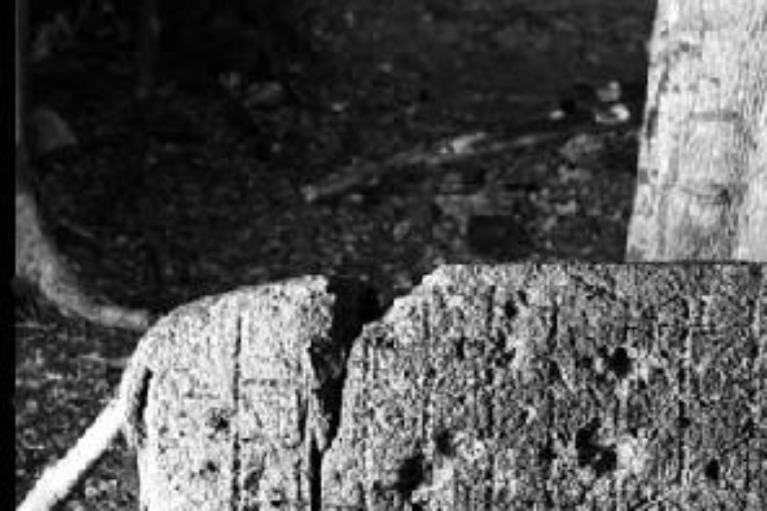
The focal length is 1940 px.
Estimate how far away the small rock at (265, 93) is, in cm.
766.4
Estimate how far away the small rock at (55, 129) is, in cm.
689.5
